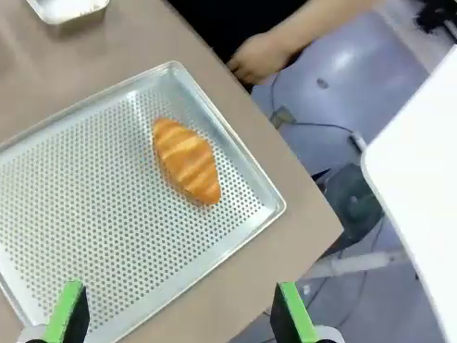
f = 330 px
- If the bread at (185, 153) and the perforated tray at (72, 200) were each packed in a box cut exactly to size, which box would the bread at (185, 153) go into, the smaller box or the bigger box?
Options: the bigger box | the smaller box
- the smaller box
- Which one would be too big for the other's tight-fitting case, the perforated tray at (72, 200) or the bread at (185, 153)?
Options: the bread | the perforated tray
- the perforated tray
